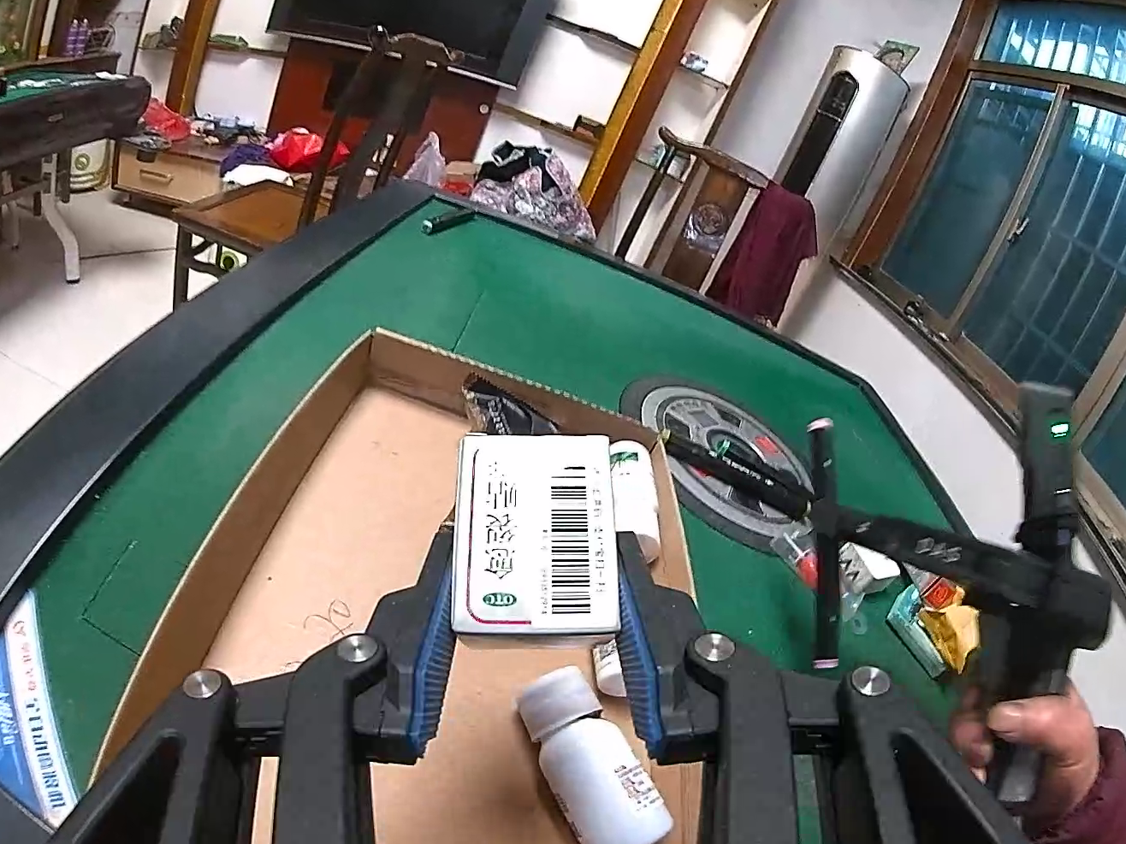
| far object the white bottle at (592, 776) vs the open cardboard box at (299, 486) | the open cardboard box |
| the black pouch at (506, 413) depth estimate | 30 centimetres |
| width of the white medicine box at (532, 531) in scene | 3 centimetres |
